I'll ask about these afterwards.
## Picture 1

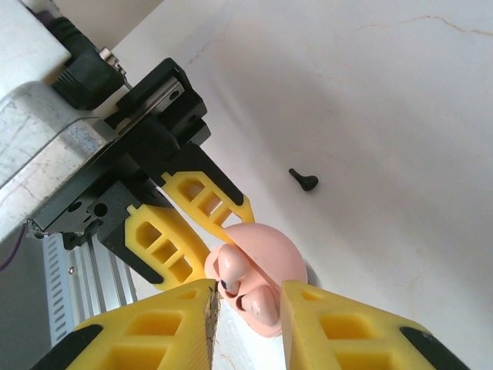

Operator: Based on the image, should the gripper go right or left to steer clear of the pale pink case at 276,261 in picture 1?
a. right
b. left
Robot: b
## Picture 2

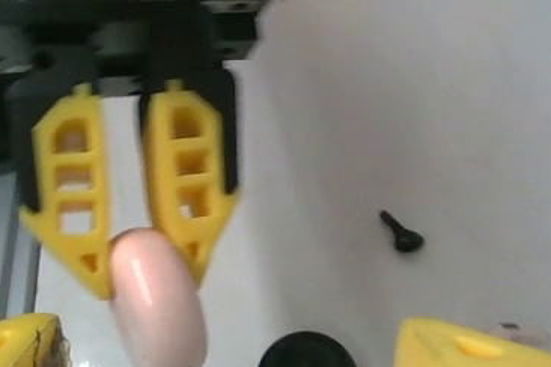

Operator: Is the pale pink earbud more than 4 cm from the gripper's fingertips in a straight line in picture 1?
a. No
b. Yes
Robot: a
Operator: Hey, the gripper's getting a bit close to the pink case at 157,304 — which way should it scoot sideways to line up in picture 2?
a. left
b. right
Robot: a
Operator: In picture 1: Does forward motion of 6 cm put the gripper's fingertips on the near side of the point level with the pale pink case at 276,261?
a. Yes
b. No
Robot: b
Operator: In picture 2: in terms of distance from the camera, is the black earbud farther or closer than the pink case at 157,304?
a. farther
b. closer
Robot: a
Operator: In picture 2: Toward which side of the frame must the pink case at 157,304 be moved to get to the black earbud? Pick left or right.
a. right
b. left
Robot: a
